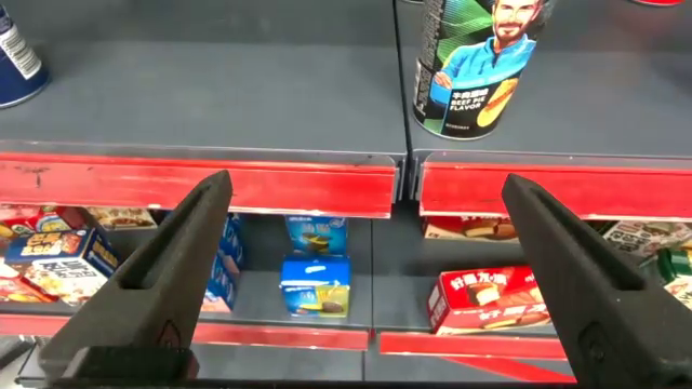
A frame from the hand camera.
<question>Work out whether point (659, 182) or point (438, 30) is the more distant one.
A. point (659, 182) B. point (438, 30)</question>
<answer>A</answer>
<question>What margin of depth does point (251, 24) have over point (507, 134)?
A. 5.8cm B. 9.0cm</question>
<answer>B</answer>
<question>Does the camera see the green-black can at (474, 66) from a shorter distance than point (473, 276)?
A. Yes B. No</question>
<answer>A</answer>
